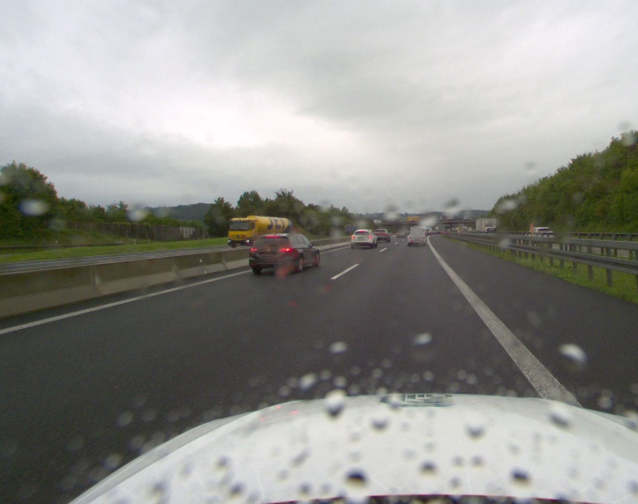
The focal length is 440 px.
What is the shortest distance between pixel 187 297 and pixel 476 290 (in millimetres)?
7005

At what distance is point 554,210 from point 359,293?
2632 inches

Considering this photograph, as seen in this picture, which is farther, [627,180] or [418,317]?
[627,180]

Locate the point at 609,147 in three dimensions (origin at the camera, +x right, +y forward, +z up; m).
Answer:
(45.66, 60.92, 16.05)

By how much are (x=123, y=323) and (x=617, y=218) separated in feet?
156

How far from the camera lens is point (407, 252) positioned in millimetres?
29945

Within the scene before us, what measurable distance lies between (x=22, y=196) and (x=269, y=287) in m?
69.2

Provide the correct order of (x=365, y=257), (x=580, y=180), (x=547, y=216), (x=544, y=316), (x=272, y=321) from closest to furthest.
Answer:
(x=544, y=316) < (x=272, y=321) < (x=365, y=257) < (x=580, y=180) < (x=547, y=216)

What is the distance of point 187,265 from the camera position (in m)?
16.2

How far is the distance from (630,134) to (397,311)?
65.1 meters

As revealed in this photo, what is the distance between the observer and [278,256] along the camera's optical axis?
619 inches

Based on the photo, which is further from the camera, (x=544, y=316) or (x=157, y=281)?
(x=157, y=281)

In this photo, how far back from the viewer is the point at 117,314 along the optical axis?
9.47 m

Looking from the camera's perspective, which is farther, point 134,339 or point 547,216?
point 547,216

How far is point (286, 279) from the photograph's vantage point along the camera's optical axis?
15.0 metres

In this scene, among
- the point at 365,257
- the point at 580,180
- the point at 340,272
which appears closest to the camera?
the point at 340,272

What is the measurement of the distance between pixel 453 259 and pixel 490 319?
1520cm

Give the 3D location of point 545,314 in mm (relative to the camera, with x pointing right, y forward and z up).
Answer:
(3988, 7189, -1112)

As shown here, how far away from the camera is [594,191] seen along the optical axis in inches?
1899

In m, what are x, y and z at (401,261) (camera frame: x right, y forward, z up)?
(4.11, 21.06, -0.47)

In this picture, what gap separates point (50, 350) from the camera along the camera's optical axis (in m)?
6.79

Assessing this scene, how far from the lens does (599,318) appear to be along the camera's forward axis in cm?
669

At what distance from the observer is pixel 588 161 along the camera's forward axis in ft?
188
